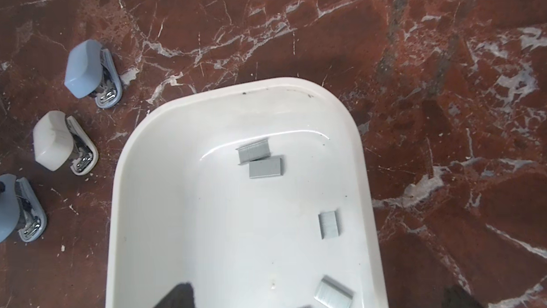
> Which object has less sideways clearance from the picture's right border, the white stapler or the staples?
The staples
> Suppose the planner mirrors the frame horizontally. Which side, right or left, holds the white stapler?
Right
